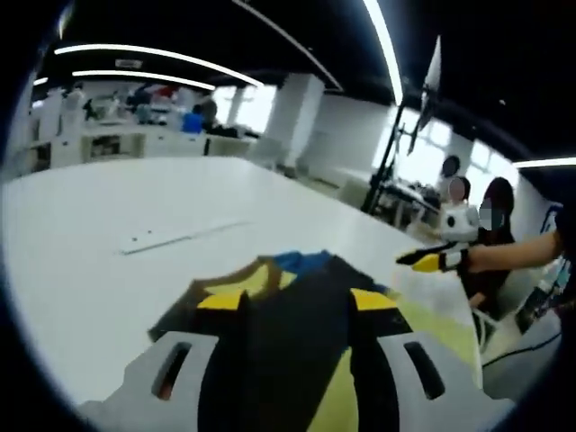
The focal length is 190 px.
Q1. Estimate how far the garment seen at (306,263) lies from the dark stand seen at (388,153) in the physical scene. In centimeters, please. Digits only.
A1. 76.7

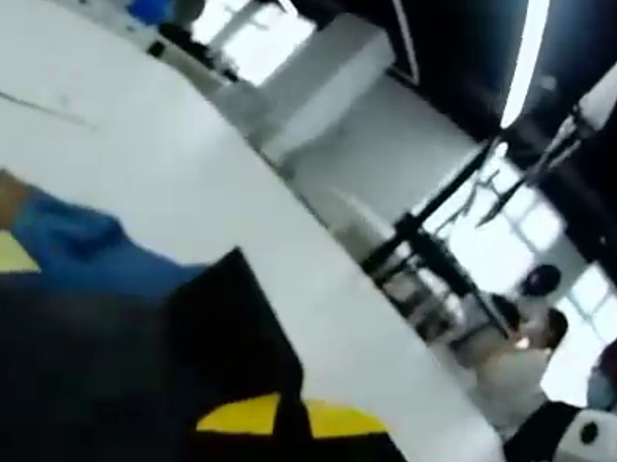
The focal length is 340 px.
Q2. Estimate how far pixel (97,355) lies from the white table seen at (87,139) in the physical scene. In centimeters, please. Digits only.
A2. 18.0

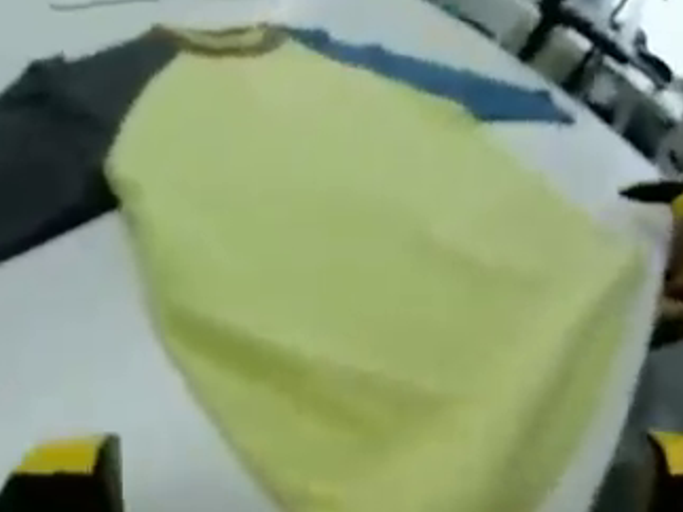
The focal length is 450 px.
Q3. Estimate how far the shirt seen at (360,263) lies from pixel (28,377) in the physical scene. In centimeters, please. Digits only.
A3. 16.7

